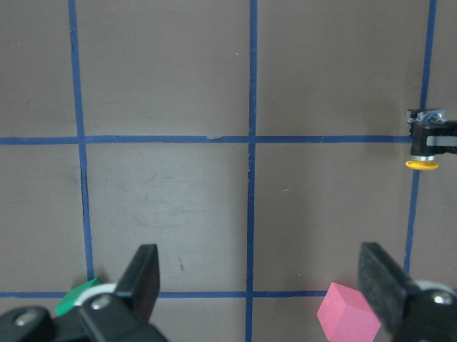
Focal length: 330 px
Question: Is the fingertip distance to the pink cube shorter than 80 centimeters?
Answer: yes

